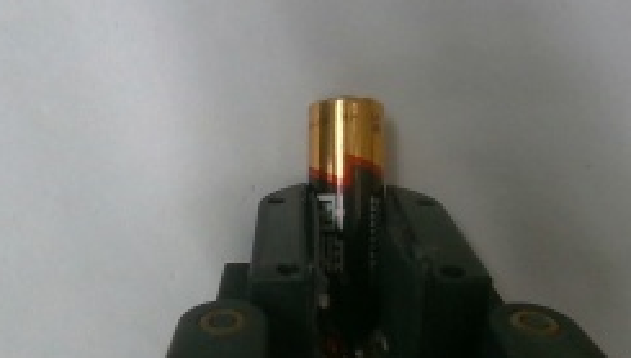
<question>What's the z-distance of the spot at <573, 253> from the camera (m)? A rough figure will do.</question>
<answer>around 0.12 meters</answer>
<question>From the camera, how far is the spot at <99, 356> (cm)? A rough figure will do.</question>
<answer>around 11 centimeters</answer>
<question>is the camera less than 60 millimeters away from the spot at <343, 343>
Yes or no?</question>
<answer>no</answer>
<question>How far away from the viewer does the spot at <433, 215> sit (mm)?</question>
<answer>around 84 millimeters</answer>
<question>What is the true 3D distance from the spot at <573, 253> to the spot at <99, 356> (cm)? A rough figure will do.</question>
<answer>around 10 centimeters</answer>
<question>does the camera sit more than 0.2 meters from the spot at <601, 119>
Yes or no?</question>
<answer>no</answer>
